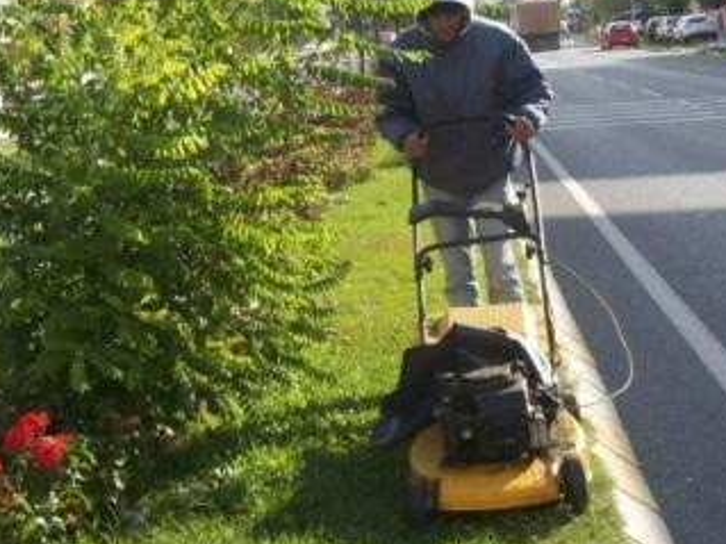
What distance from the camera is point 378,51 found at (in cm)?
582

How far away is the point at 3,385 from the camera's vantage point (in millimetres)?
5076

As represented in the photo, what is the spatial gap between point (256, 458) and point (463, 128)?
175 cm

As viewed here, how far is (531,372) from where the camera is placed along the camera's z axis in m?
5.11

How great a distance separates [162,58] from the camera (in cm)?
529

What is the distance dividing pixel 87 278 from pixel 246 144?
839mm

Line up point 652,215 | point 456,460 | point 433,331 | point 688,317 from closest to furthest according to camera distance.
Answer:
point 456,460 < point 433,331 < point 688,317 < point 652,215

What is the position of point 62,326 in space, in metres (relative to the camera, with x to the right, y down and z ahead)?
(-0.99, 0.18, 4.94)

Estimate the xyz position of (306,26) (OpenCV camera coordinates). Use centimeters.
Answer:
(-22, -95, 573)

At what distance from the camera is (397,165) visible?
64.9ft

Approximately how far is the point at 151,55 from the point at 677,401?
3001 mm

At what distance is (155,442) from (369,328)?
109 inches

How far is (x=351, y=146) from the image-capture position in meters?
15.6

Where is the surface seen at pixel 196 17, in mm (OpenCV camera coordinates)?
(-631, -968, 5631)

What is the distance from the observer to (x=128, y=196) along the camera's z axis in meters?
5.22

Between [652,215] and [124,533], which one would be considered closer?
[124,533]

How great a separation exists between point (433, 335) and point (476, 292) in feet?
2.85

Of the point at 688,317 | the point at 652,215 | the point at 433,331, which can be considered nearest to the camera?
the point at 433,331

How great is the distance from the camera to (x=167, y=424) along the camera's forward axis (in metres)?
5.44

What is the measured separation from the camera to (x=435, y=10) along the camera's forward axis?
6.30 meters

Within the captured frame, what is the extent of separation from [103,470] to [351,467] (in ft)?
3.37

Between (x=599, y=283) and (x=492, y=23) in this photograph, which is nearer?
(x=492, y=23)

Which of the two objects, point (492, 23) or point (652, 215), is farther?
point (652, 215)
